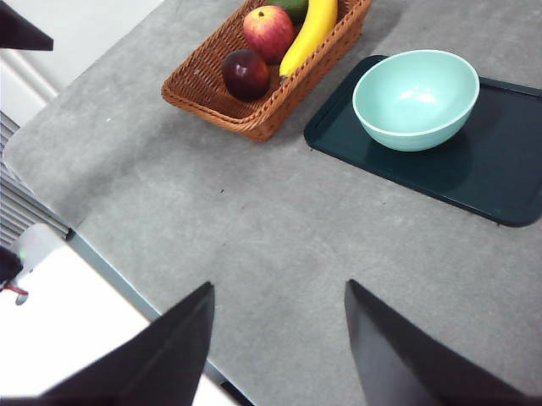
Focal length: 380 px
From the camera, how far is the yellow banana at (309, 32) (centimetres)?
About 50.9 centimetres from the camera.
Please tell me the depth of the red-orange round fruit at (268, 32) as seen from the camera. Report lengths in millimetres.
Roughly 523 millimetres from the viewpoint.
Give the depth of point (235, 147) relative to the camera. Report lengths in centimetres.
Somewhere near 51.3 centimetres.
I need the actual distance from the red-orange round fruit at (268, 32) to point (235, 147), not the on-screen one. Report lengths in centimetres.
Around 16.5 centimetres, point to point.
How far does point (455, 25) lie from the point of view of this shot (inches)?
Estimated at 19.8 inches.
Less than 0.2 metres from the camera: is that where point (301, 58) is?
no
